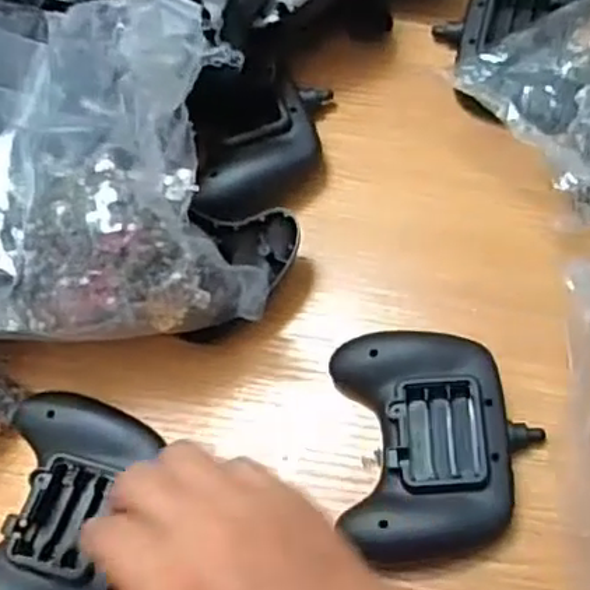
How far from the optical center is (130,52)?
0.33 meters

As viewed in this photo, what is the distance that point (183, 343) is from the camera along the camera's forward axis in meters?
0.47

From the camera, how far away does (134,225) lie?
1.248 feet

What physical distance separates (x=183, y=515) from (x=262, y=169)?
0.805 feet

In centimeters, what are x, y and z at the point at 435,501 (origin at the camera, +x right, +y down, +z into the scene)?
(6.7, 9.9, 36.4)

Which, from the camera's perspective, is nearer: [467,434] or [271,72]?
[467,434]

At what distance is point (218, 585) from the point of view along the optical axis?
0.866ft

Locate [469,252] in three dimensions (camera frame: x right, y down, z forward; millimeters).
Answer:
(100, -24, 450)

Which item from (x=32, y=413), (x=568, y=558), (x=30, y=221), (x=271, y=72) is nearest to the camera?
(x=568, y=558)

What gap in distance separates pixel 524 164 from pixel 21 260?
0.28 m

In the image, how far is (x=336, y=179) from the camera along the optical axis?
0.49 m

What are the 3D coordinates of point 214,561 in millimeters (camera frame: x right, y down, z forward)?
(-28, 92, 268)

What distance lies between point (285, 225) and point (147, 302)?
0.09m

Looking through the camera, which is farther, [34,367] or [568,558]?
[34,367]

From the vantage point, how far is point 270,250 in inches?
17.57

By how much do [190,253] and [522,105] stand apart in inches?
7.55

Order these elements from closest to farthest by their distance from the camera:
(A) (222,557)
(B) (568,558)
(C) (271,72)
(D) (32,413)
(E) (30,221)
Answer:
(A) (222,557) < (B) (568,558) < (E) (30,221) < (D) (32,413) < (C) (271,72)

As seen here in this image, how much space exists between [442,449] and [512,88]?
20.1 centimetres

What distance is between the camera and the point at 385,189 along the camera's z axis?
484mm

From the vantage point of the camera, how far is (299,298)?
1.525ft

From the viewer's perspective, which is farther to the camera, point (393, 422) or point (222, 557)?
point (393, 422)

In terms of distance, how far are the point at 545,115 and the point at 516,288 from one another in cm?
9.1

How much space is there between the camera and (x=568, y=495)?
14.18 inches
